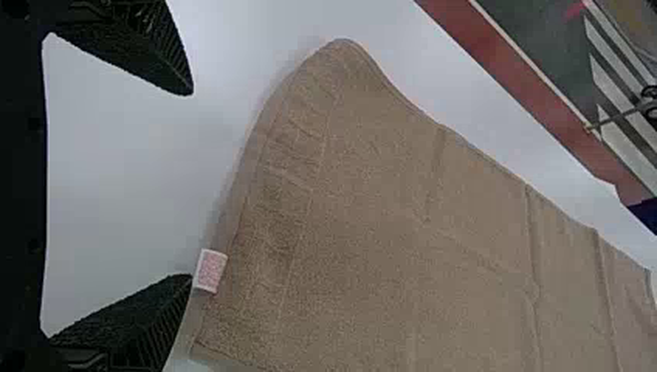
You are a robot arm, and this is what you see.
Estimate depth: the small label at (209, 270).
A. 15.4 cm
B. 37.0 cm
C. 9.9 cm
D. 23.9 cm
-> D.
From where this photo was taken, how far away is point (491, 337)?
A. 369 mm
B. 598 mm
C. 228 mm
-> A.
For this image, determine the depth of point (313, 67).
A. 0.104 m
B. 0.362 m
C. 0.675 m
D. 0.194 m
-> B.
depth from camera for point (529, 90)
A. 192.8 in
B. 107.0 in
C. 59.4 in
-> B.
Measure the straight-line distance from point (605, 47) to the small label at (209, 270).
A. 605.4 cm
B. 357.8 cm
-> A.
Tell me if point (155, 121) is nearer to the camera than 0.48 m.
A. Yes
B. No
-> A.
